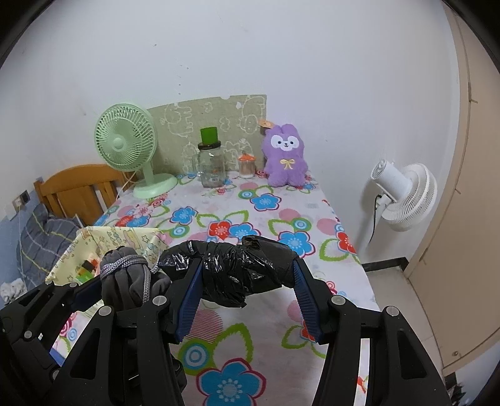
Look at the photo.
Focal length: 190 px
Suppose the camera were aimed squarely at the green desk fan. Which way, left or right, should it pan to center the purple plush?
right

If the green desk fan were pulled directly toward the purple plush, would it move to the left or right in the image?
right

